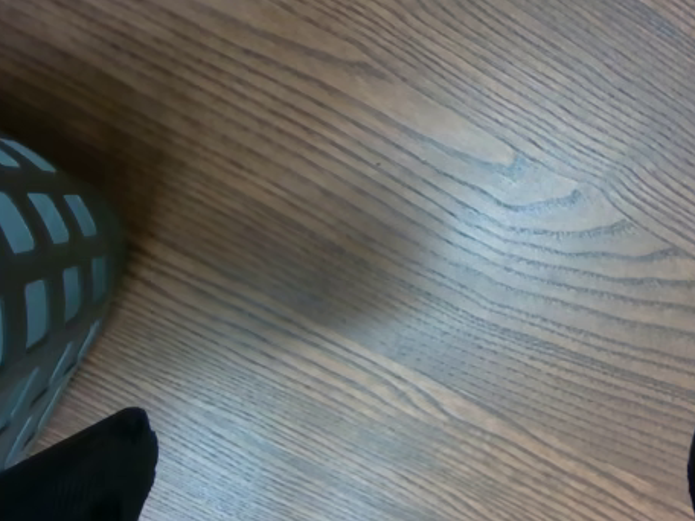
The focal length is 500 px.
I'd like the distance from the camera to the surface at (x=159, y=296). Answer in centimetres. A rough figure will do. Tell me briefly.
The camera is separated from the surface at (x=159, y=296) by 25 centimetres.

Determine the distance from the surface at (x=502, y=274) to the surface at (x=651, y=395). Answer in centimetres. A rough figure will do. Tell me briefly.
From the surface at (x=502, y=274) to the surface at (x=651, y=395) it is 11 centimetres.

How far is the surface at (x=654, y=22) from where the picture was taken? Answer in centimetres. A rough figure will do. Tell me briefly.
Looking through the camera, the surface at (x=654, y=22) is about 22 centimetres away.

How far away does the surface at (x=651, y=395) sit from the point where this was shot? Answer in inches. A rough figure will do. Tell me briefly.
The distance from the camera to the surface at (x=651, y=395) is 10 inches.

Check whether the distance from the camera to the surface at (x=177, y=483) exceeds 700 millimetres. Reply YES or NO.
NO

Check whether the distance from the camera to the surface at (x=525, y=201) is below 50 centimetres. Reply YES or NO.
YES

